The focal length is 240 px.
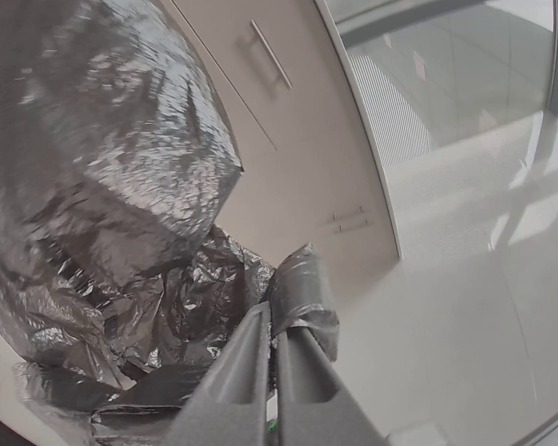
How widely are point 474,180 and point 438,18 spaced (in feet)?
2.558

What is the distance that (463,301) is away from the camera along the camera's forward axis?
83.6 centimetres

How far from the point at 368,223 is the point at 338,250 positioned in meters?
0.209

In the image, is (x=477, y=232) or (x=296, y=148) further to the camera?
(x=477, y=232)

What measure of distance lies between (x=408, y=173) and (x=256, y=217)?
0.915m

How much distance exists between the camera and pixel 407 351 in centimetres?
85.7

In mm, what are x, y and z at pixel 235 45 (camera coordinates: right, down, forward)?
(-81, -334, 383)

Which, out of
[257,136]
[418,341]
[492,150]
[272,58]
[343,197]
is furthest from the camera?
[492,150]

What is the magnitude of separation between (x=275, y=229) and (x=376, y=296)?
549 mm

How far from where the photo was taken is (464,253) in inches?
36.27

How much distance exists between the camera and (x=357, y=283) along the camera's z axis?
1.106m

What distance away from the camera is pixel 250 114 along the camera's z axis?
0.514 metres

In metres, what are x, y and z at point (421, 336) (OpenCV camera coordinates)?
(0.556, 0.460, 0.861)

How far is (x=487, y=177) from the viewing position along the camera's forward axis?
3.256ft

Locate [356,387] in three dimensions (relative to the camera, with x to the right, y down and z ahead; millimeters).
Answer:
(304, 652, 862)

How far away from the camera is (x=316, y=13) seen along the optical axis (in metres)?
0.329

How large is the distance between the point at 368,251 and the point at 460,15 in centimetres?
102.8

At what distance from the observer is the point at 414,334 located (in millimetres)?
877

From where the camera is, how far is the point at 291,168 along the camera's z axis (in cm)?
65.0

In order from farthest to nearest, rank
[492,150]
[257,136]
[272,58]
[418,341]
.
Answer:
[492,150]
[418,341]
[257,136]
[272,58]

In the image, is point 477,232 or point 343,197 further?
point 477,232

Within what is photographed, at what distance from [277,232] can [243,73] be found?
59.5 cm
